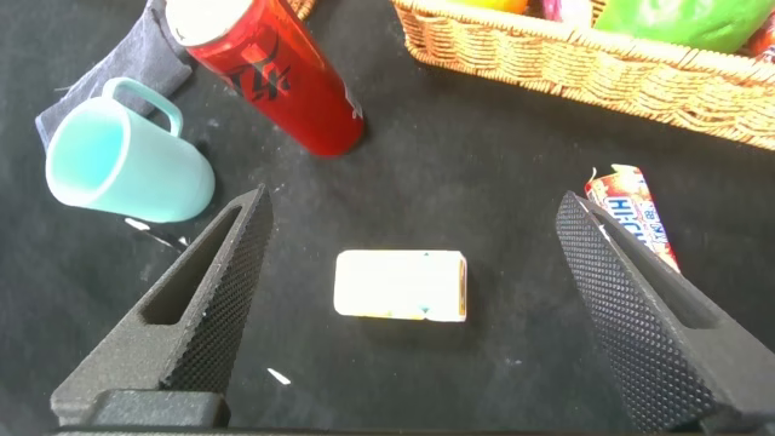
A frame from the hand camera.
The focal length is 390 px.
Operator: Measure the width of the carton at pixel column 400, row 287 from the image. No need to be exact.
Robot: around 4 cm
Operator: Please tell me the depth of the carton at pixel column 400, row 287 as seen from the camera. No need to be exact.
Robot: around 24 cm
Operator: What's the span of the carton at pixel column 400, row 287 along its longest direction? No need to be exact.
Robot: around 8 cm
